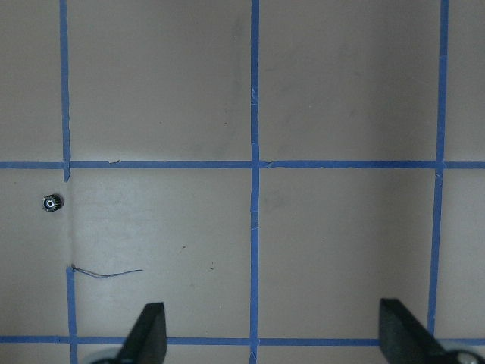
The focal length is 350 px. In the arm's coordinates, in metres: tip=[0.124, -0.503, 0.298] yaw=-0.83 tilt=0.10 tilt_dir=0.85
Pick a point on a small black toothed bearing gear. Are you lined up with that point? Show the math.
Small black toothed bearing gear: at (53, 202)
Spot straight below the gripper: (256, 222)
Error right in the picture ≈ -0.265 m
Error up in the picture ≈ 0.033 m
Picture right, in the arm's axes = (cos(yaw), sin(yaw)) = (cos(-0.83), sin(-0.83)) = (0.675, -0.738)
Picture up, in the arm's axes = (-sin(yaw), cos(yaw)) = (0.738, 0.675)
Move = error right * picture right + error up * picture up = -0.265 * (0.675, -0.738) + 0.033 * (0.738, 0.675) = (-0.155, 0.218) m
Target = tip + move = (0.124, -0.503) + (-0.155, 0.218) = (-0.031, -0.285) m
Length of the move = sqrt((-0.155)^2 + 0.218^2) = 0.267 m
Lined up (within 0.02 m)? 0.267 >= 0.02, so no
